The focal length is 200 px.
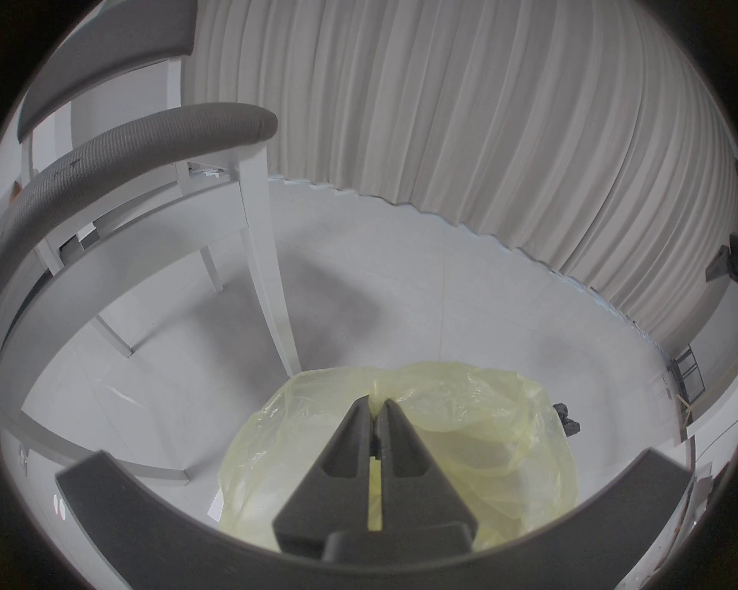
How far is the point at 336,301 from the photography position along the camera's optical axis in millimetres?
572

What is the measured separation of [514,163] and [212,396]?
60.06 inches

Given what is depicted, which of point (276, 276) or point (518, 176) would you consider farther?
point (518, 176)

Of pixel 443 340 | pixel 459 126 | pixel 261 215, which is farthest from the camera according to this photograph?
pixel 459 126

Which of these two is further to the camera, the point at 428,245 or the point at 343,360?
the point at 428,245

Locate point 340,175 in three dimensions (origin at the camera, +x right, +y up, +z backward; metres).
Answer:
(-0.186, 0.769, -1.141)

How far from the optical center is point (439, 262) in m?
0.823

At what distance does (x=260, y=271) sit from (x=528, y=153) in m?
1.345

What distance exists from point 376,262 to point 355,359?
39.8cm

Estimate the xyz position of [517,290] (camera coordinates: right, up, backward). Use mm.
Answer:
(697, 25, -808)

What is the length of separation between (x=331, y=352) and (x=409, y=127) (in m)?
1.149

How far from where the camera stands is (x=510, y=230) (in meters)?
1.068

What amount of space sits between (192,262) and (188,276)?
0.255 feet

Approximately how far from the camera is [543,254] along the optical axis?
1.041m

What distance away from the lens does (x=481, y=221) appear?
3.513 feet

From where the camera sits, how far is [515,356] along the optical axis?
54.3cm

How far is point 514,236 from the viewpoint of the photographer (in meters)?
1.062

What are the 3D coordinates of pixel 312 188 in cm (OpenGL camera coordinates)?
(-38.8, 73.9, -122.5)

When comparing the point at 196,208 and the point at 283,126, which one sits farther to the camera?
the point at 283,126

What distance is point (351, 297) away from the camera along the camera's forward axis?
593 mm

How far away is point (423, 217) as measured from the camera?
3.756ft

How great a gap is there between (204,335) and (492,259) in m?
1.257

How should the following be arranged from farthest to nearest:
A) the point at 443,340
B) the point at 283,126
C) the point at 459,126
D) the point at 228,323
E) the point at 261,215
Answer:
the point at 283,126
the point at 459,126
the point at 443,340
the point at 228,323
the point at 261,215
